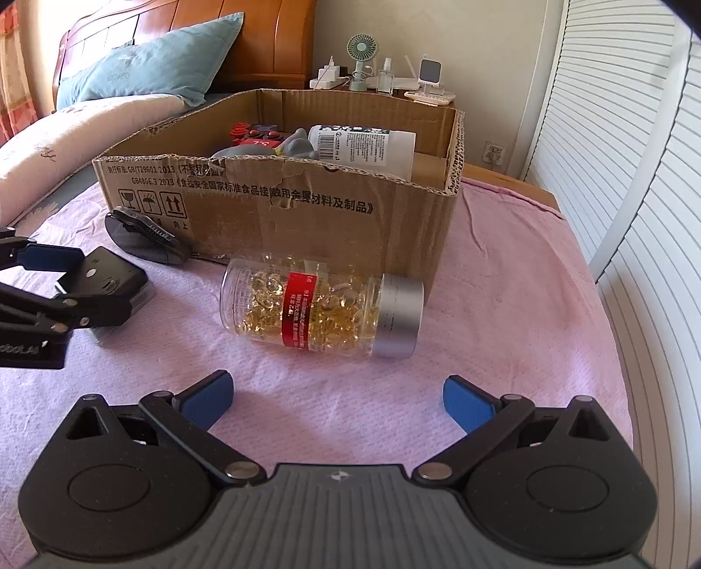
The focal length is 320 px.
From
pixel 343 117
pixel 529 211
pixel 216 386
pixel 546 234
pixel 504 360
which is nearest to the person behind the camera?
pixel 216 386

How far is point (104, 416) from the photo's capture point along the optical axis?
0.213 feet

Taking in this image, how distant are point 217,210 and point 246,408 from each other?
11.1cm

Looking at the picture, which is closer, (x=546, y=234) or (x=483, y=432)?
(x=483, y=432)

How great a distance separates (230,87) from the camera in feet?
3.151

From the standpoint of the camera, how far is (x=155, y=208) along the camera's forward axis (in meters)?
0.190

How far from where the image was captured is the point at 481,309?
19.2 centimetres

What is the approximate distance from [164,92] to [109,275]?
3.088 ft

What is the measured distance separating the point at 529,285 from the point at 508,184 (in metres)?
0.194

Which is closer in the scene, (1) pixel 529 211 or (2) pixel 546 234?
(2) pixel 546 234

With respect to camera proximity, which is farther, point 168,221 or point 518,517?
point 168,221

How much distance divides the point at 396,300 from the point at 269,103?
34.0cm

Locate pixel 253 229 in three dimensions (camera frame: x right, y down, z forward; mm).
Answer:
(-49, -40, 177)

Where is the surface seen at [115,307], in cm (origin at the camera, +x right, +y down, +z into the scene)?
(-12.8, 0.4, 15.4)

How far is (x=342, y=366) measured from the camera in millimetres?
162

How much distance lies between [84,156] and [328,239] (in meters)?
0.758

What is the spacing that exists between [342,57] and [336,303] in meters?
1.216

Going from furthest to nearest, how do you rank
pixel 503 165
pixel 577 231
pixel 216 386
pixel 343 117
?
pixel 503 165 → pixel 577 231 → pixel 343 117 → pixel 216 386

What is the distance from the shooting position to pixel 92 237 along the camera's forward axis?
0.765ft

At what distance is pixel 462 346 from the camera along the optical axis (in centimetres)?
17.2

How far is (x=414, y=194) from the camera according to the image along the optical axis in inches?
5.31

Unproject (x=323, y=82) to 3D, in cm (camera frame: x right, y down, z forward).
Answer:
(-5.1, -70.3, 88.3)

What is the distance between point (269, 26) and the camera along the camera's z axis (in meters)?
0.796
